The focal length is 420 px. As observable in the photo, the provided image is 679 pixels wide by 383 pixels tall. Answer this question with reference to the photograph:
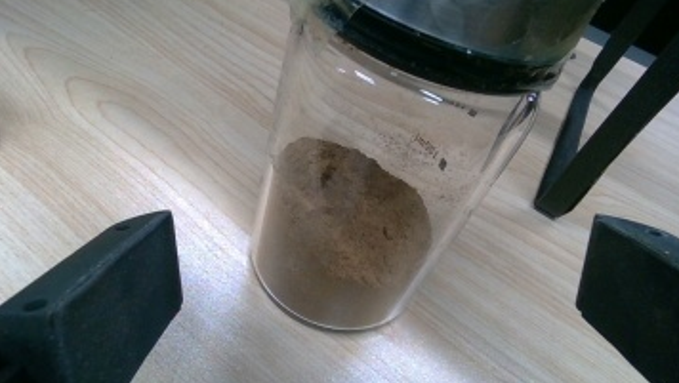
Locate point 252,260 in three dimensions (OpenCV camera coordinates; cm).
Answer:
(-2.9, 2.3, 13.7)

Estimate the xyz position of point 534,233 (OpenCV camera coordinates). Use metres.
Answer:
(0.088, 0.019, 0.185)

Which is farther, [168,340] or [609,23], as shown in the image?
[609,23]

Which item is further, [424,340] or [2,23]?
[2,23]

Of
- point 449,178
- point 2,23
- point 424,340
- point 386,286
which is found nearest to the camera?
point 449,178

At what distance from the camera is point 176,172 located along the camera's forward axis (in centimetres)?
15.8

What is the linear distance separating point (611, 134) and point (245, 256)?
14.8 cm

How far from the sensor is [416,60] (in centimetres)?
6.7

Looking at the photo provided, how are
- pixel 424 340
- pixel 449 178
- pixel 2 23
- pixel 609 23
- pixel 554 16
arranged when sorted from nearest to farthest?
pixel 554 16, pixel 449 178, pixel 424 340, pixel 2 23, pixel 609 23

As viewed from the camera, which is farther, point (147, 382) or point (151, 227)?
point (147, 382)

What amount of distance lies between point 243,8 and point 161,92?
0.380ft

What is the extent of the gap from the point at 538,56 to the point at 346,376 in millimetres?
97

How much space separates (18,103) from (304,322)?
14.2 centimetres

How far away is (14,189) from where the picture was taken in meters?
0.135

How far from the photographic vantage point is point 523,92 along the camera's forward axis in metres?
0.073

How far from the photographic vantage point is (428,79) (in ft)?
0.227

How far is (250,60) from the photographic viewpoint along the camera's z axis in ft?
0.752

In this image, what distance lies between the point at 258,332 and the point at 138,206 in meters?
0.062

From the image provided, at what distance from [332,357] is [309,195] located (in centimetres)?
5.4

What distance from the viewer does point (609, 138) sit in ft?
0.538

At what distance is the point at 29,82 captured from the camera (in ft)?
0.564

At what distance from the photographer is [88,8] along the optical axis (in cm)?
22.5

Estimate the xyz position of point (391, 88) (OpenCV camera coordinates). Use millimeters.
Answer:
(9, -18, 73)
